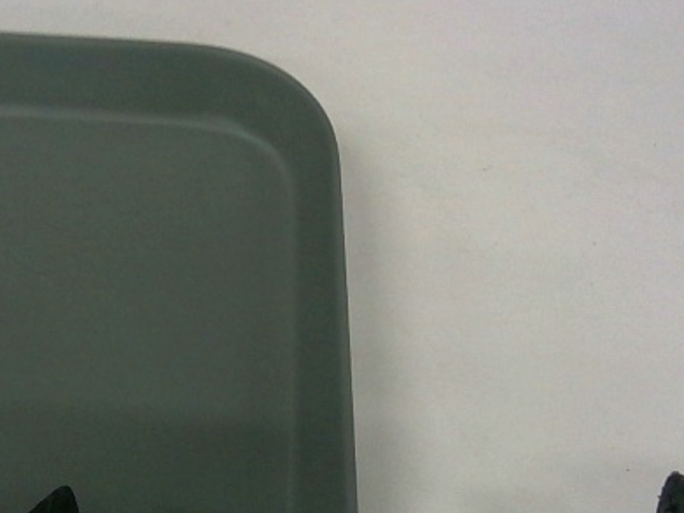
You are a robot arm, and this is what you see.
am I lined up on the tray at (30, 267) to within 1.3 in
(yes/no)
no
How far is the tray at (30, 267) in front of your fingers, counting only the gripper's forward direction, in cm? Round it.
Counting only the direction the gripper points, the tray at (30, 267) is ahead of the jaw tips by 7 cm.
